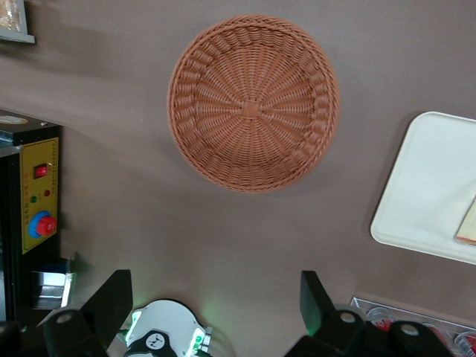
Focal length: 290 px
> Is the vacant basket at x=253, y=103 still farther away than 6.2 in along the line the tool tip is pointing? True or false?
true
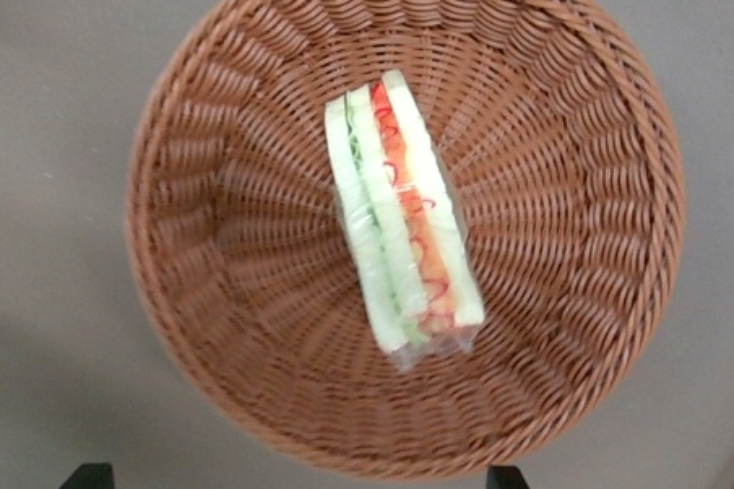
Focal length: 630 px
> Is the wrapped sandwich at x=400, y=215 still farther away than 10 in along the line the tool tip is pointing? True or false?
false
